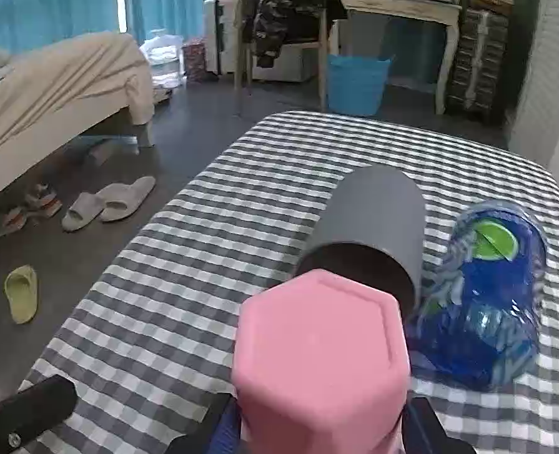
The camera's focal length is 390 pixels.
Comparing how far point (x=447, y=402) and point (x=363, y=28) are from the camera, the nearer is point (x=447, y=402).
The distance between the lens and point (x=494, y=276) is 17.3 centimeters.
Checking point (x=364, y=406) against point (x=461, y=29), the farther from the camera turns out to be point (x=461, y=29).
